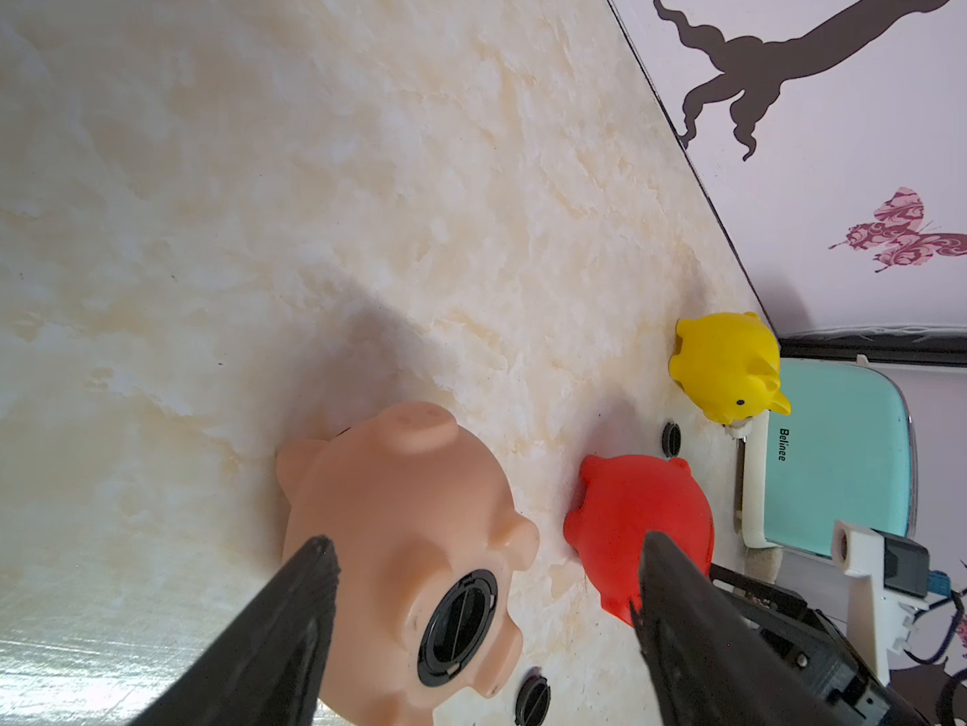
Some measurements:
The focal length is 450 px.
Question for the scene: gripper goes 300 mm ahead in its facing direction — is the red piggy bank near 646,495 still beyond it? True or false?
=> False.
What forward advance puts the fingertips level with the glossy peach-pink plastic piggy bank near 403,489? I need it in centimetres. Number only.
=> 6.4
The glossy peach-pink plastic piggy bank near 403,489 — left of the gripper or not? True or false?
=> True.
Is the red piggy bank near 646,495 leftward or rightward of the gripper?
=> right
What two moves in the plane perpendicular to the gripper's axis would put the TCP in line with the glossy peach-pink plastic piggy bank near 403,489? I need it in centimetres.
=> 3.0 left and 5.0 down
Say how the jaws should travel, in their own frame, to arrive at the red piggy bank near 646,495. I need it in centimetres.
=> 12.9 right, 19.5 down and 19.1 forward
